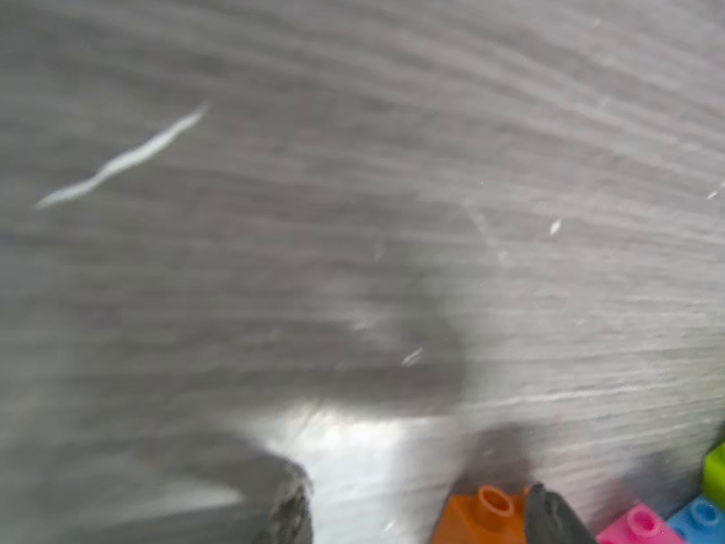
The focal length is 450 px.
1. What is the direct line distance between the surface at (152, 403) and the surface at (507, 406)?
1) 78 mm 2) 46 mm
1
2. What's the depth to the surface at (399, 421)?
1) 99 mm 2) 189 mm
1
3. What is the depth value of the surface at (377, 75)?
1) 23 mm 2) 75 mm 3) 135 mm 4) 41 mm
2
